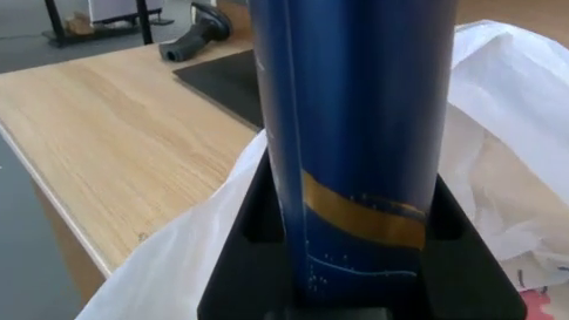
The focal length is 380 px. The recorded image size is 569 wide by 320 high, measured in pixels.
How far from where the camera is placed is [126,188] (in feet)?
1.203

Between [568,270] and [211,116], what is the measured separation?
0.385 metres

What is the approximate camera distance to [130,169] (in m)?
0.392

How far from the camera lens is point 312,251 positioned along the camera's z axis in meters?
0.064

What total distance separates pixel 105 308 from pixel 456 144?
28.5 centimetres

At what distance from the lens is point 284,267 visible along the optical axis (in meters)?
0.075

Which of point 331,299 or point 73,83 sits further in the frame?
point 73,83

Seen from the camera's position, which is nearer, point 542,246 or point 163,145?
point 542,246

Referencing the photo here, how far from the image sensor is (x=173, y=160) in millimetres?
403

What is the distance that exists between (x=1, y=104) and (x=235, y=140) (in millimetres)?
310

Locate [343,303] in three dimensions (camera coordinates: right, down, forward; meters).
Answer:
(0.010, 0.024, 0.065)

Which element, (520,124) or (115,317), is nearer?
(115,317)

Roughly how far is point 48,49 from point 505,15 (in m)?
3.421

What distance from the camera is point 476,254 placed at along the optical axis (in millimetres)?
74

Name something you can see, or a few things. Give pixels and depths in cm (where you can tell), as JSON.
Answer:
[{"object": "bag", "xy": [548, 164], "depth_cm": 22.8}, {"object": "pouch", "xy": [347, 82]}]

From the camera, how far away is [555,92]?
0.708 feet

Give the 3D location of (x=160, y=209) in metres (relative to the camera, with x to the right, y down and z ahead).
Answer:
(-0.105, 0.042, 0.341)

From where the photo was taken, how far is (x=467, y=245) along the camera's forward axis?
0.249 feet
